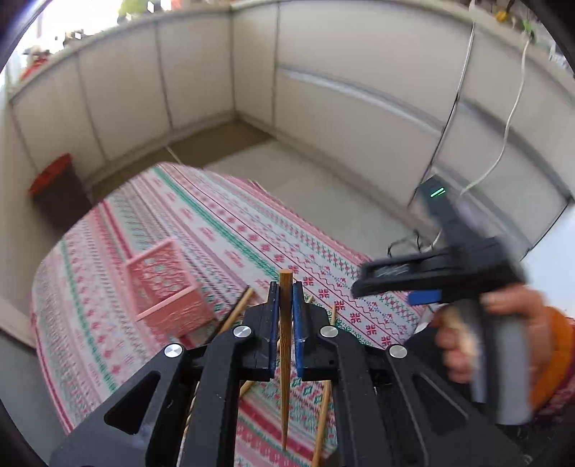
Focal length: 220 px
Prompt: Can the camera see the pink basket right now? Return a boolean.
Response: true

